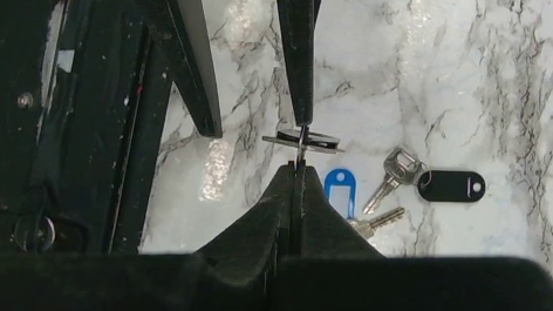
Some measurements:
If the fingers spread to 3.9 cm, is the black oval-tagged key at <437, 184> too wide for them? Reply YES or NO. NO
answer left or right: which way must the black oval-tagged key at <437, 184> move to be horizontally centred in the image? left
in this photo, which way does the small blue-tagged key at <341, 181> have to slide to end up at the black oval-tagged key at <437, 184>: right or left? right
